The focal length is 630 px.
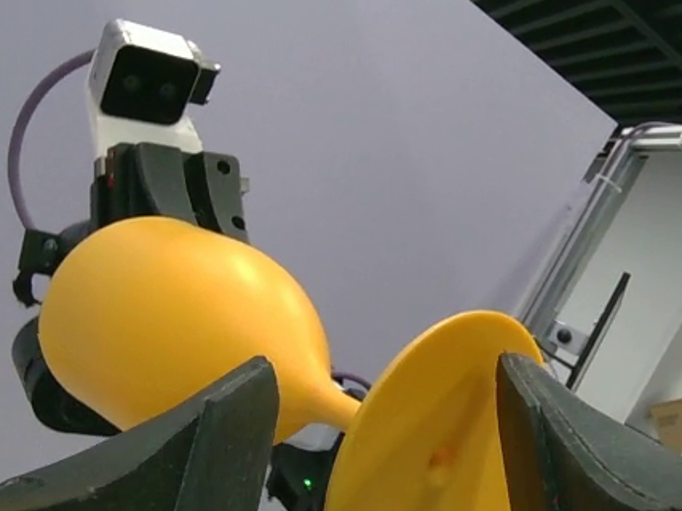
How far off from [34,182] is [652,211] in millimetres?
3372

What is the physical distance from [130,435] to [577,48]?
3548mm

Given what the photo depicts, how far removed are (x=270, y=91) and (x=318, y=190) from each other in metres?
0.137

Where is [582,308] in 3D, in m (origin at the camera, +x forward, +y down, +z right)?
(3.507, 0.310, 1.405)

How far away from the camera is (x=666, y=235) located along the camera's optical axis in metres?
3.205

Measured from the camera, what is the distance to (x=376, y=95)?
837mm

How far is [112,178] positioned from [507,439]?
0.249 meters

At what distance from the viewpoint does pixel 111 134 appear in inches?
13.11

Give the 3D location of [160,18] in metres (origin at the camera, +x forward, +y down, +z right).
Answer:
(0.772, -0.276, -0.208)

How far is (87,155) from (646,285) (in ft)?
10.046

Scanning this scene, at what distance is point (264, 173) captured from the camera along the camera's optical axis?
2.704 feet

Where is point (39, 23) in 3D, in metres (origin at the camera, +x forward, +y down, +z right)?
(0.755, -0.260, -0.336)

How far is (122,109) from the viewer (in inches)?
13.22

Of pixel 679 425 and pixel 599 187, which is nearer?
pixel 599 187

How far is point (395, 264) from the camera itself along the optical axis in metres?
0.884

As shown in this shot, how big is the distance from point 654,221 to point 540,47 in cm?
115.6

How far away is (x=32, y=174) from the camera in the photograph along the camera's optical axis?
0.779 m

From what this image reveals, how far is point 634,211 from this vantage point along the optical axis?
11.511 feet

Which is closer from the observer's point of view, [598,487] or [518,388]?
[598,487]

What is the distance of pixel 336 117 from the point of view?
83.1cm

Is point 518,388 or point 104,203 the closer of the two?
point 518,388

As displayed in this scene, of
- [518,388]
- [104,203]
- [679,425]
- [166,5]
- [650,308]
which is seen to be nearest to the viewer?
[518,388]

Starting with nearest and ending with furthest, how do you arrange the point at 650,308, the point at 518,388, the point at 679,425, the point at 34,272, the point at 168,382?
the point at 518,388
the point at 168,382
the point at 34,272
the point at 679,425
the point at 650,308
